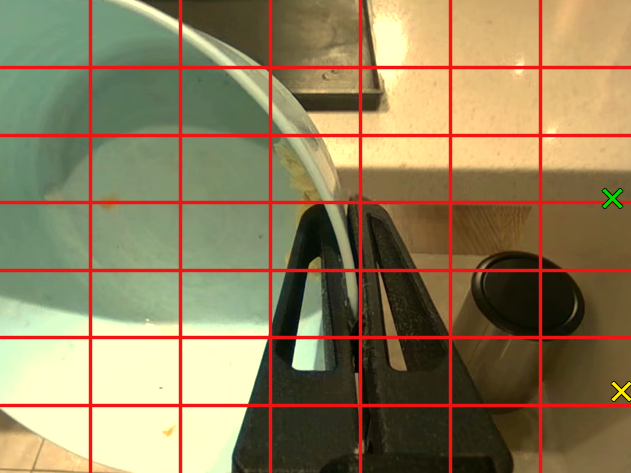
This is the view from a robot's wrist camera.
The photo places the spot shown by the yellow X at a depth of 85.2 cm.
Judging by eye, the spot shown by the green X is 38.7 cm from the camera.
